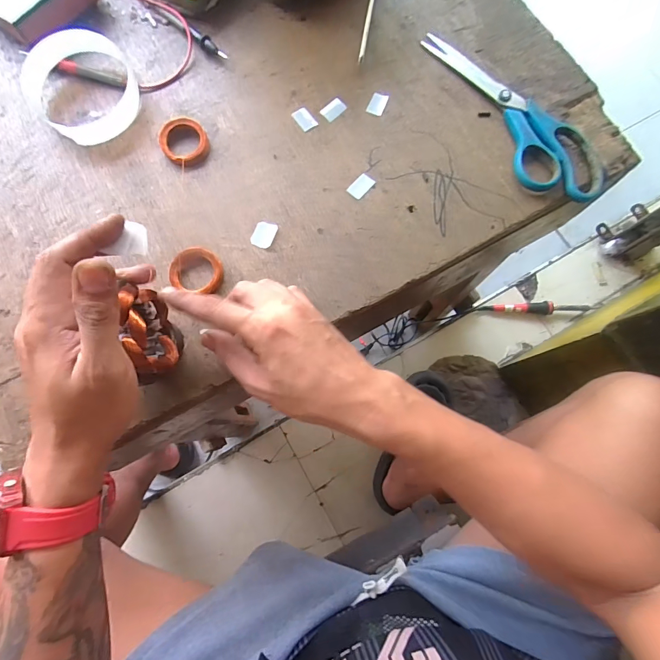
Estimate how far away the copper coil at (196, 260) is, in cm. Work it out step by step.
Opposite edges: (168, 272), (224, 272)
Actual size parallel to the image plane: about 4.9 cm
Size in pixels = 224 - 168 = 56 px
Focal length: about 380 px
Distance = focal length * actual size / size in pixels = 380 * 4.9 / 56 = 33.3 cm
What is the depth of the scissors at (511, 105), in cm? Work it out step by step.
Opposite edges: (420, 45), (603, 166)
Actual size parallel to the image plane: about 21.4 cm
Size in pixels = sqrt((603 - 420)^2 + (166 - 45)^2) = 219 px
Distance = focal length * actual size / size in pixels = 380 * 21.4 / 219 = 37.1 cm
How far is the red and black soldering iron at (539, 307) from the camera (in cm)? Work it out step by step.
Opposite edges: (473, 307), (592, 307)
Actual size parallel to the image plane: about 25.4 cm
Size in pixels = 592 - 473 = 119 px
Distance = focal length * actual size / size in pixels = 380 * 25.4 / 119 = 81.1 cm
